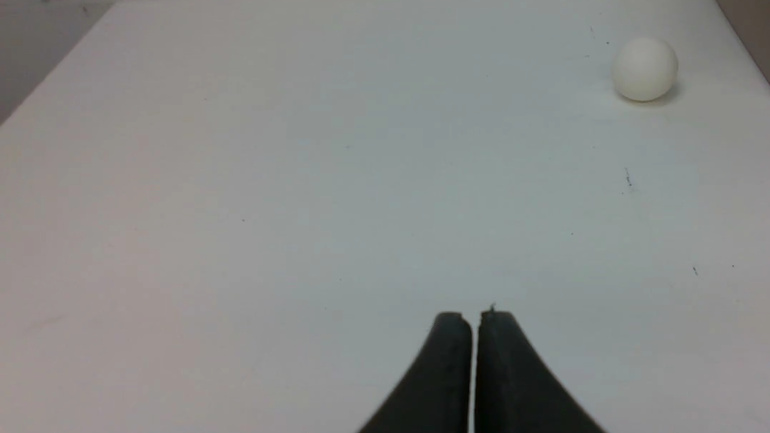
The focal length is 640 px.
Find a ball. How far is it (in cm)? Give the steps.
Position in the image: (646, 64)
Opposite edges: (612, 69), (677, 69)
Apparent span = 677 - 612 = 65 px
True span: about 3.9 cm
Distance from the camera = focal length * true span / apparent span = 640 * 3.9 / 65 = 38.4 cm
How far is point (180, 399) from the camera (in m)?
0.266
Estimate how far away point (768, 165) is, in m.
0.364
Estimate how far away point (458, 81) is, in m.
0.445
